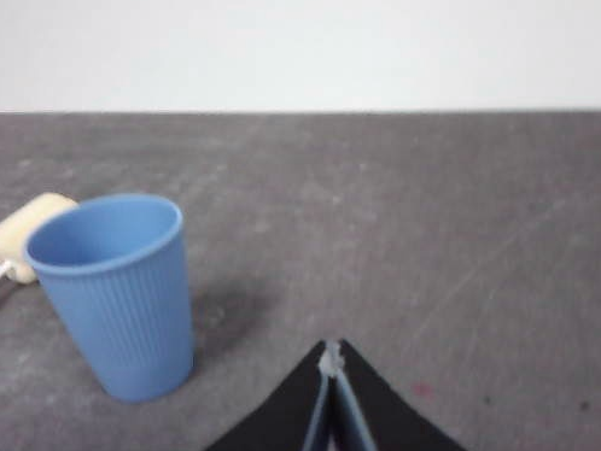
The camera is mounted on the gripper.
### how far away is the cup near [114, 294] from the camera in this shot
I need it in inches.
10.8 inches

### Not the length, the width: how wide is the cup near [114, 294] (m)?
0.072 meters

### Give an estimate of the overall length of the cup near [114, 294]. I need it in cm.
12.2 centimeters

